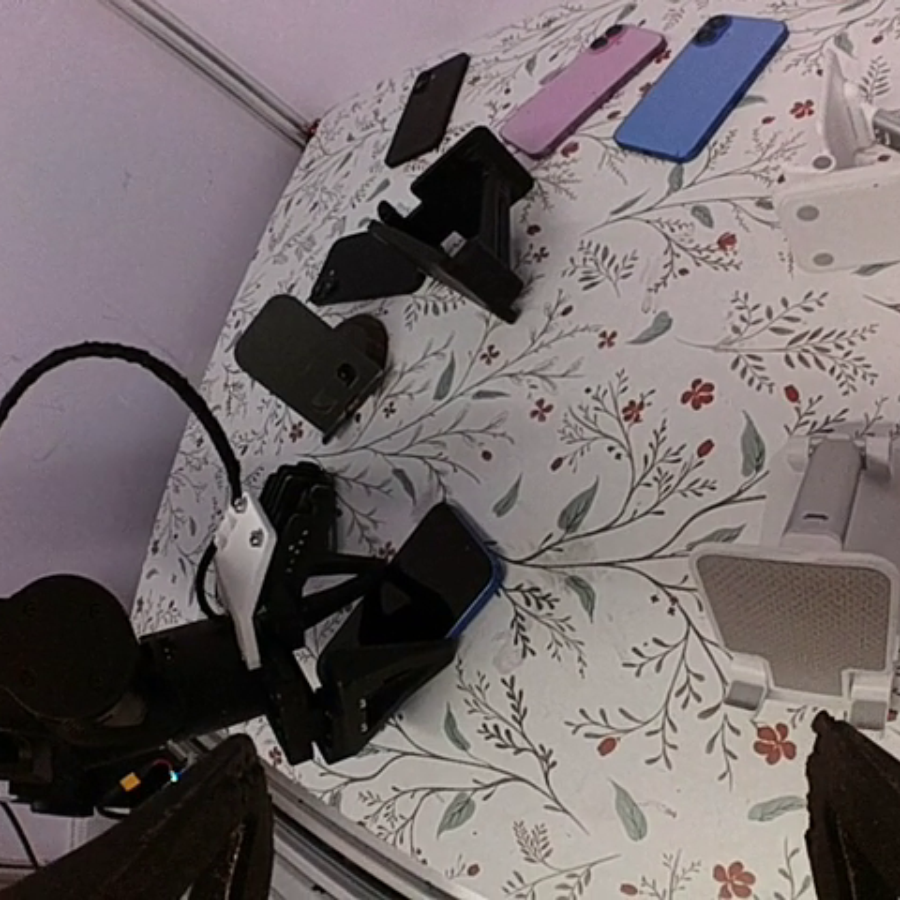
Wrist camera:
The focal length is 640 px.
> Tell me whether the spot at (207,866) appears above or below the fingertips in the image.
below
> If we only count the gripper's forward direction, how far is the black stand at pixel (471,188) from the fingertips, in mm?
388 mm
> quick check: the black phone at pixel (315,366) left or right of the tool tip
left
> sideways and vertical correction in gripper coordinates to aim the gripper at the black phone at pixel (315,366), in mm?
151 mm left / 47 mm down
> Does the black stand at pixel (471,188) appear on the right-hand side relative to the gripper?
no
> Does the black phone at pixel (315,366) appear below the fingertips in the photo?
no
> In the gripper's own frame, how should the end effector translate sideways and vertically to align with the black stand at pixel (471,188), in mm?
39 mm left / 72 mm up
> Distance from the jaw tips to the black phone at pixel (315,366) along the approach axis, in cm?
35.7 cm
